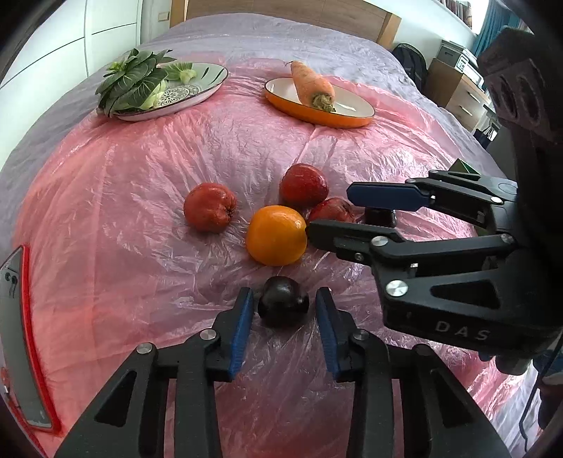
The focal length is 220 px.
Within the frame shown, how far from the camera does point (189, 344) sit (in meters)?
0.069

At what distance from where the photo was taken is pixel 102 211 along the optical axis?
112 millimetres

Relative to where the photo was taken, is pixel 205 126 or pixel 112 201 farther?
pixel 205 126

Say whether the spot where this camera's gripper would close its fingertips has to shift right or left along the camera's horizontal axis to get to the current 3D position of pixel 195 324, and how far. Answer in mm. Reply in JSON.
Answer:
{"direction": "left", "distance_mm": 44}

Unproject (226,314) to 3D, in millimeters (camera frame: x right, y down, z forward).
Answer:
(-25, 34, 91)

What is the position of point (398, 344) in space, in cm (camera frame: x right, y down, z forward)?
(7.2, 6.6, 10.9)

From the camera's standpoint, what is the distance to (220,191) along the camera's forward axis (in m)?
0.129

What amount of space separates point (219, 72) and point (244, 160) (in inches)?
9.16

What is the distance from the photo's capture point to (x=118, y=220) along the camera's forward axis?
11.3 centimetres

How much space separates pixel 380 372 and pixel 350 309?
6.4cm

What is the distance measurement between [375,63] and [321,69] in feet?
2.270

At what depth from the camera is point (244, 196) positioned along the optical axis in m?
0.150

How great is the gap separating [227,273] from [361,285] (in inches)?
3.24

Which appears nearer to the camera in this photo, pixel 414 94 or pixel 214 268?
pixel 214 268

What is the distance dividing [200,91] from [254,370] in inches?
14.12

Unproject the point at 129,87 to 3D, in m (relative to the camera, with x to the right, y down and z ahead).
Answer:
(-0.181, -0.178, 0.159)

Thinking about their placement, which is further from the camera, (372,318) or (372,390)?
(372,318)

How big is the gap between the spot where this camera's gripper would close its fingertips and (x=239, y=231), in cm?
4.8

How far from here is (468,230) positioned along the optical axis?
181mm

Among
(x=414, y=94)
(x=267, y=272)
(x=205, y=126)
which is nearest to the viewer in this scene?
(x=267, y=272)

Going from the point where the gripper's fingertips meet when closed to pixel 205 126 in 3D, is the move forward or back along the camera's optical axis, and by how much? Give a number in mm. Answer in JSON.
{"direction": "forward", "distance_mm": 55}

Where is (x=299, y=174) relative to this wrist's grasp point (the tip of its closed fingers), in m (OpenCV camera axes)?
(0.012, -0.078, 0.014)

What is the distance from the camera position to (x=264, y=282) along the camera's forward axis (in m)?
0.122

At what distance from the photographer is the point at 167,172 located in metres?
0.143

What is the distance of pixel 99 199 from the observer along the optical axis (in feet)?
0.377

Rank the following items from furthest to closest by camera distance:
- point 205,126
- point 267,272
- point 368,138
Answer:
point 368,138 > point 205,126 > point 267,272

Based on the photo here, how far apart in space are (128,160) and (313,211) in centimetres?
15.7
